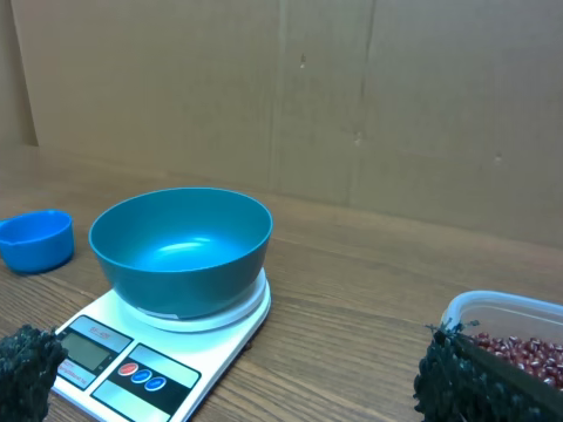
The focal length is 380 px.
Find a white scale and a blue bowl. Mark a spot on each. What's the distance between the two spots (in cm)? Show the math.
White scale: at (142, 369), depth ≈ 30.3 cm
Blue bowl: at (178, 240), depth ≈ 43.2 cm
Difference in the image plane ≈ 9.3 cm
Depth difference = 43.2 − 30.3 = 12.9 cm
Straight-line distance = √(difference in the image plane² + depth difference²) = √(9.3² + 12.9²) = 15.9 cm
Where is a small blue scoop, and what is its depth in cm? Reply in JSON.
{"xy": [42, 253], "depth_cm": 44.6}
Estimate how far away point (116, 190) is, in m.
0.708
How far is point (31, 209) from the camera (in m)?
0.635
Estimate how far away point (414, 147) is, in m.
0.564
